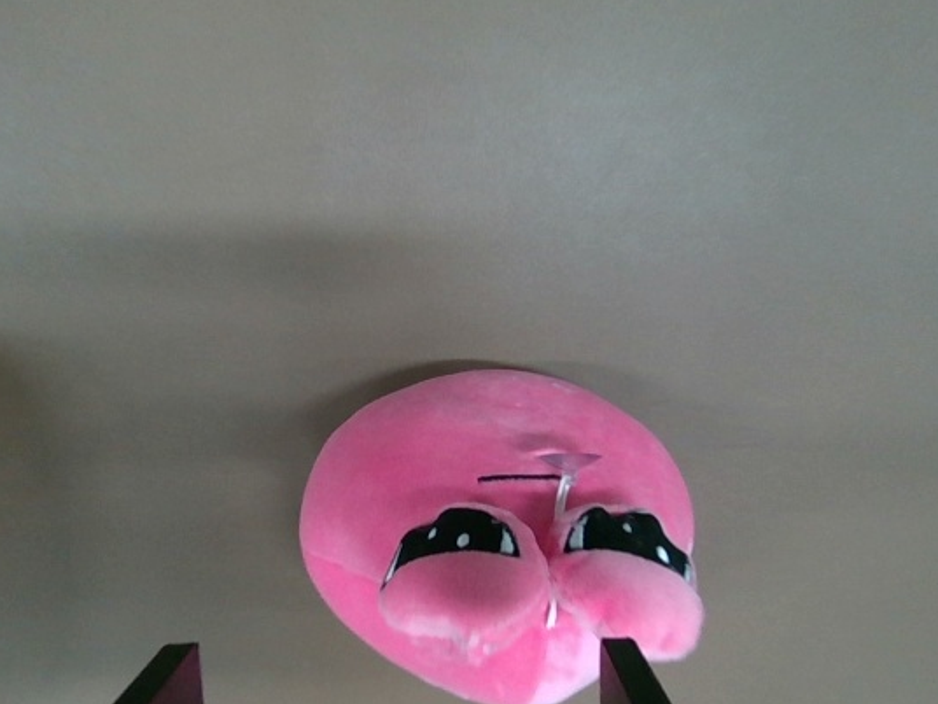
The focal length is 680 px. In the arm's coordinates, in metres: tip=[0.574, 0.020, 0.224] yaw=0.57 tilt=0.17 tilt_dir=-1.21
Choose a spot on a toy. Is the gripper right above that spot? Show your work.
Toy: pixel (496, 524)
Going straight down, the gripper lands at: (426, 479)
Gap right in the image ~ 0.026 m
Gap up in the image ~ -0.001 m
Image right, in the arm's axes = (cos(yaw), sin(yaw)) = (cos(0.57), sin(0.57)) = (0.842, 0.540)
Image up, in the arm's axes = (-sin(yaw), cos(yaw)) = (-0.540, 0.842)
Move = gap right * image right + gap up * image up = 0.026 * (0.842, 0.540) + (-0.001) * (-0.540, 0.842) = (0.022, 0.013) m
New position = tip + move = (0.574, 0.020) + (0.022, 0.013) = (0.596, 0.033) m
Distance to move = sqrt(0.022**2 + 0.013**2) = 0.026 m
Lined up (within 0.02 m)? 0.026 >= 0.02, so no
